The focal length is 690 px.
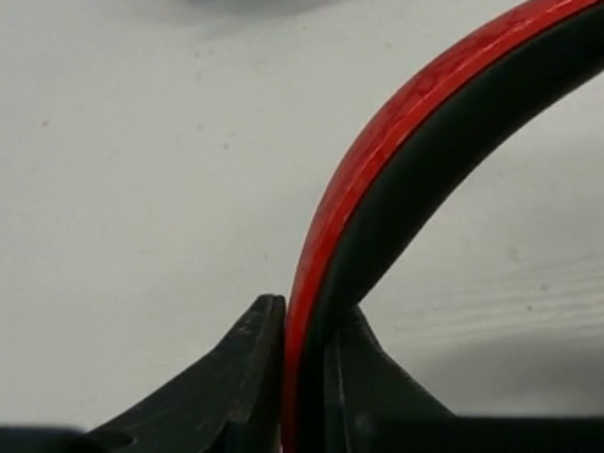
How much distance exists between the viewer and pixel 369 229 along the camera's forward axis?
0.354 ft

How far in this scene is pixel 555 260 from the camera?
28.5cm

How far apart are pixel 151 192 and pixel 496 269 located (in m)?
0.166

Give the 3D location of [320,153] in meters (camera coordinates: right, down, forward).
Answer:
(0.009, -0.034, 0.326)

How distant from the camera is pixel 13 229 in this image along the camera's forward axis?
0.343 m

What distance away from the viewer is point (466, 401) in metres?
0.272

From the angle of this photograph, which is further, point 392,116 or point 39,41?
point 39,41

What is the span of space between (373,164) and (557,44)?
33 mm

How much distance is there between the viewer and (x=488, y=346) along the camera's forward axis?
27.8 cm

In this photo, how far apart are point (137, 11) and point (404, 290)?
0.706ft

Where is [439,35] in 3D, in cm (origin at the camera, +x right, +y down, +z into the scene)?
(6.8, -9.4, 33.7)

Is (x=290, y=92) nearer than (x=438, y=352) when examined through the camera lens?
No

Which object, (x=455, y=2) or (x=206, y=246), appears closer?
(x=206, y=246)

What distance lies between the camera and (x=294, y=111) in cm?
33.7

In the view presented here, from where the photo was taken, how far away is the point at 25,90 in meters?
0.375

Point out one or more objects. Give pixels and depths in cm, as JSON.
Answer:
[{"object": "headphones", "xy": [466, 51], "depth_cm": 10.7}]

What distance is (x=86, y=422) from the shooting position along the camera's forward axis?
0.300m

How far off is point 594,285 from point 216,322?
16.2cm
